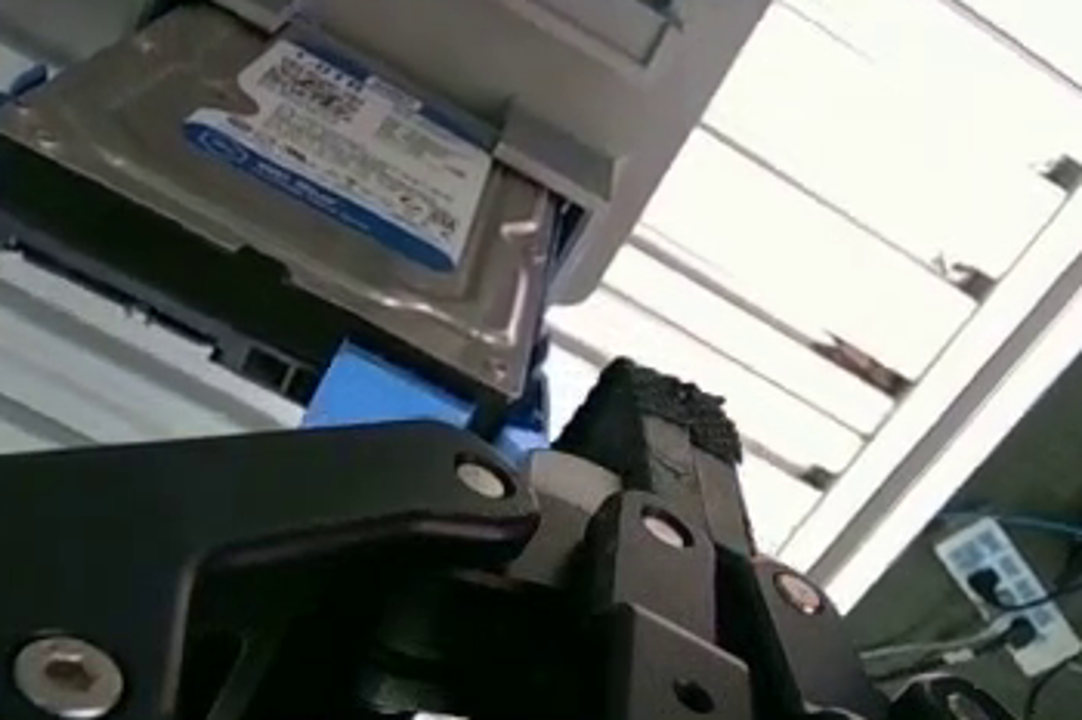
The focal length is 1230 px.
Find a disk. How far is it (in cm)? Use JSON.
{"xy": [285, 159], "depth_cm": 24.8}
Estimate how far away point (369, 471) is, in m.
0.105
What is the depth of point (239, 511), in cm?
9.3
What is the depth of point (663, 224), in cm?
36.3
